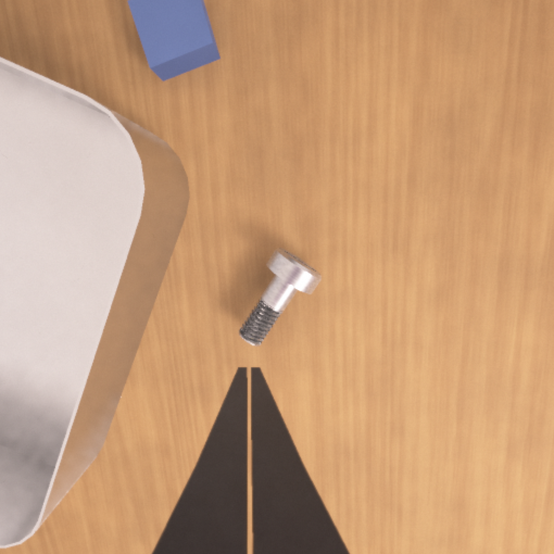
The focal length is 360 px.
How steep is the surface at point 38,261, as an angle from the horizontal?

0 deg

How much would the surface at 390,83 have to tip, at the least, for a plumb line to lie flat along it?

90 deg

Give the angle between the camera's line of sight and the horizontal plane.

80 deg

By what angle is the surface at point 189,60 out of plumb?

0 deg

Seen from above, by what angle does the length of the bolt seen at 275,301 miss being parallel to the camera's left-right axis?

57 deg

